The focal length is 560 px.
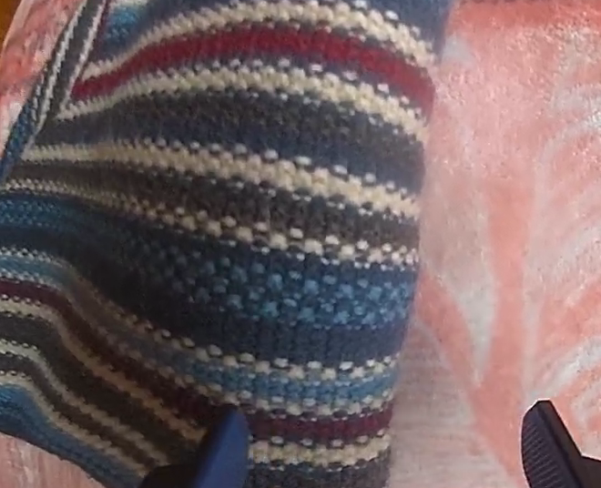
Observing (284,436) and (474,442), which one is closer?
(284,436)

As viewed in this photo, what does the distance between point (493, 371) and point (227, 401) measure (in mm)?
82

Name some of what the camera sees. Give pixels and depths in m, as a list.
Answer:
- striped sweater [221,158]: 0.135 m

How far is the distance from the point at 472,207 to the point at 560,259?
3.5 cm

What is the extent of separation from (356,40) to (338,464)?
0.107 meters

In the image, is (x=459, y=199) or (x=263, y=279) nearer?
(x=263, y=279)

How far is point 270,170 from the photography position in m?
0.130

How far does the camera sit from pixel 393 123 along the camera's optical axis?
13.5 centimetres

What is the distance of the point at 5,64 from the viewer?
67.7 centimetres

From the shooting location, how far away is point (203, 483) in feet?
0.307

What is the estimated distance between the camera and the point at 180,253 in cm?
14.0

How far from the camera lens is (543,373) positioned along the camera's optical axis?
0.497 feet

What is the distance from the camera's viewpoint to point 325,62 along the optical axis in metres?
0.130

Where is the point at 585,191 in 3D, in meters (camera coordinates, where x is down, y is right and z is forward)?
(-0.016, 0.085, 0.152)

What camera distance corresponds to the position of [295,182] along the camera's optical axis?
12.9cm

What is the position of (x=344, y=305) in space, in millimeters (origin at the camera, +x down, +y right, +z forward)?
(15, 10, 131)
